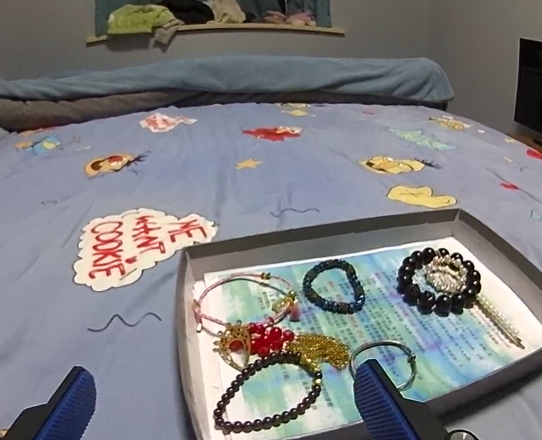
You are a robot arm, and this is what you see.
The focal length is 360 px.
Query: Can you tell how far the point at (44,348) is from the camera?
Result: The z-distance from the camera to the point at (44,348) is 22.1cm.
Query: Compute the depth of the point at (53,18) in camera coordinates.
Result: The camera sees the point at (53,18) at a depth of 168.9cm.
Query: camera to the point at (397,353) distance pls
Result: The image puts the point at (397,353) at a depth of 23.2cm.
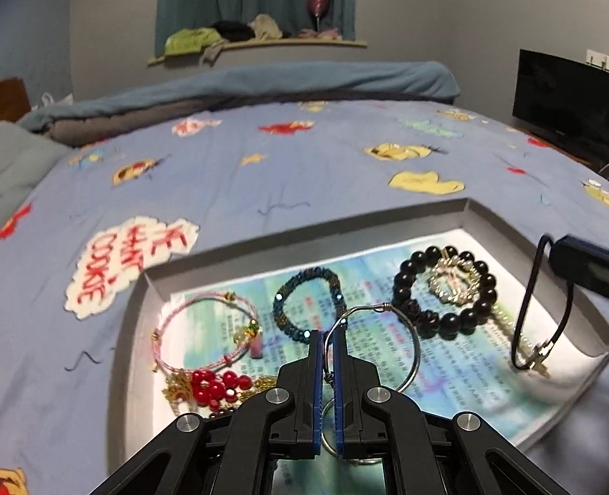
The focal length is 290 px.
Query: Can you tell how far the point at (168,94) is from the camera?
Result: The z-distance from the camera to the point at (168,94) is 83.4cm.
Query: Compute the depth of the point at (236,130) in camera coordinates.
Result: The camera sees the point at (236,130) at a depth of 63.9cm.
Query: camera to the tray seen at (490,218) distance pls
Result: The image puts the tray seen at (490,218) at a depth of 21.9cm.
